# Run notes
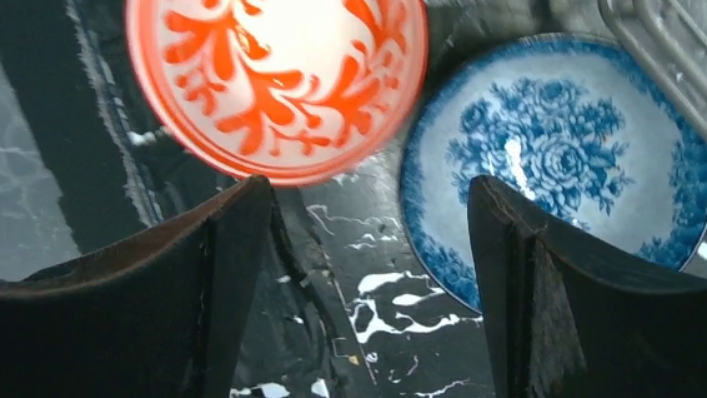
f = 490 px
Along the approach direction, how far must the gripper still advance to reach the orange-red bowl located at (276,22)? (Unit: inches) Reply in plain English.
3.9 inches from the fingertips.
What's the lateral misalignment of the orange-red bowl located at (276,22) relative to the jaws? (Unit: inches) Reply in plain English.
Estimate: 1.8 inches to the left.
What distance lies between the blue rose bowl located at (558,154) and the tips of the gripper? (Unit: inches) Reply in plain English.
It's 4.5 inches.
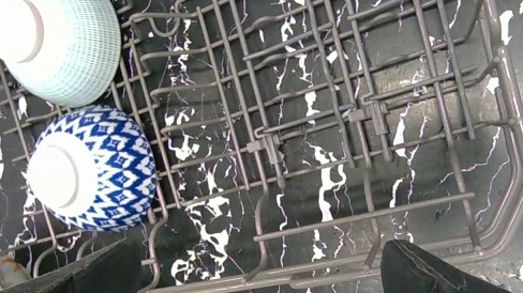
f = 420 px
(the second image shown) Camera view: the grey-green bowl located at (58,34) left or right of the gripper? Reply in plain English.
Easy: left.
